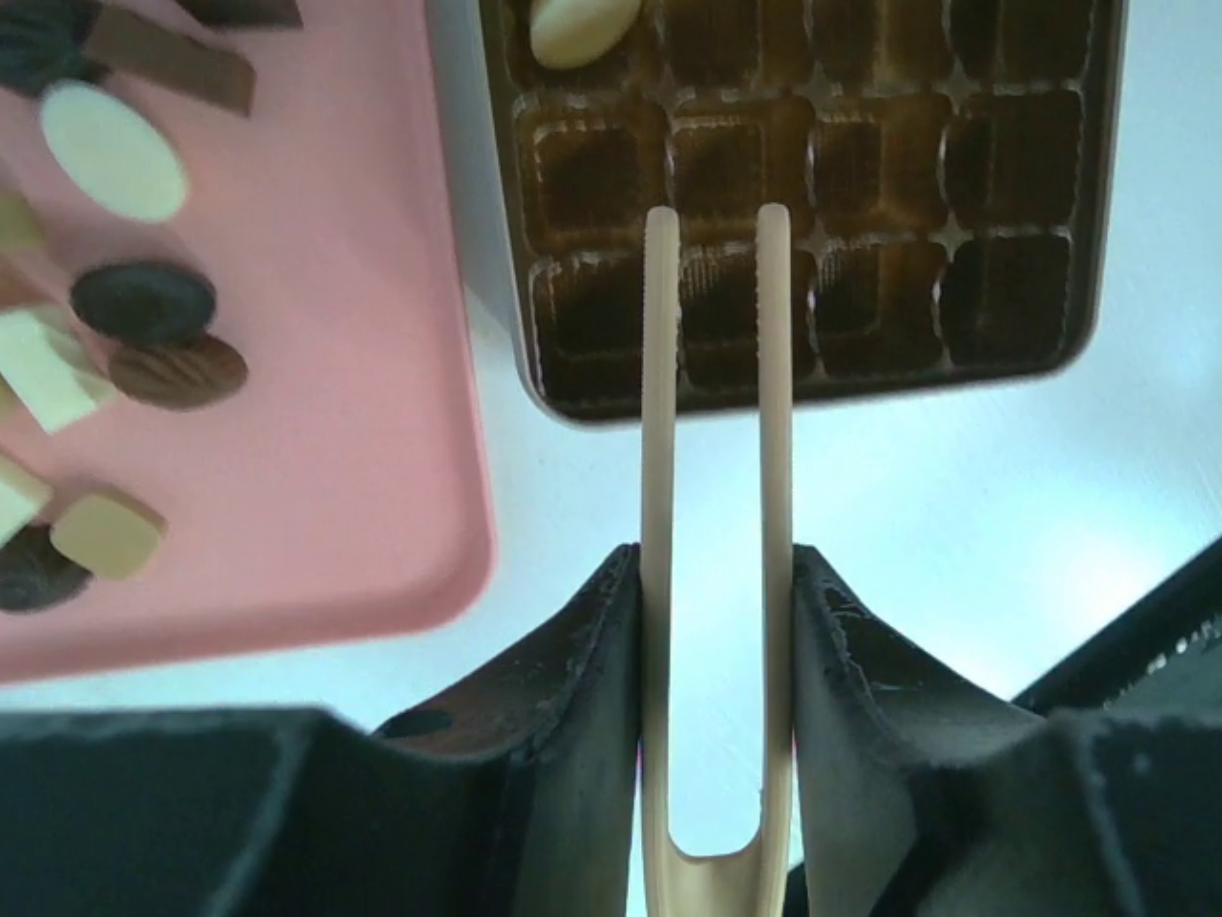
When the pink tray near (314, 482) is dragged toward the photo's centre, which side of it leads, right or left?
Right
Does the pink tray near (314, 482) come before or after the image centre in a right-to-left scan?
After
